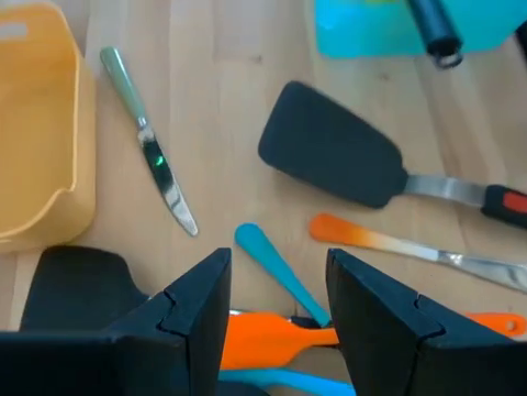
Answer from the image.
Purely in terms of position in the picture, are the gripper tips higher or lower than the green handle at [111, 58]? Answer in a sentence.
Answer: The gripper tips are lower in the picture.
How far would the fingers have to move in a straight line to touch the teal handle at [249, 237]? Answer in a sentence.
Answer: The fingertips are 186mm from the teal handle at [249, 237].
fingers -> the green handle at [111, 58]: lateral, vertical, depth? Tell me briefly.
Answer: 148mm left, 69mm up and 294mm forward, relative to the hand.
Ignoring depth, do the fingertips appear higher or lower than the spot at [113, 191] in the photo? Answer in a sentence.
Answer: The fingertips are lower in the photo.
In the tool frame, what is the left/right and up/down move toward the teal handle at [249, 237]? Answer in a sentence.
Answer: The alignment correction needed for the teal handle at [249, 237] in the end effector's frame is 7mm left and 73mm down.
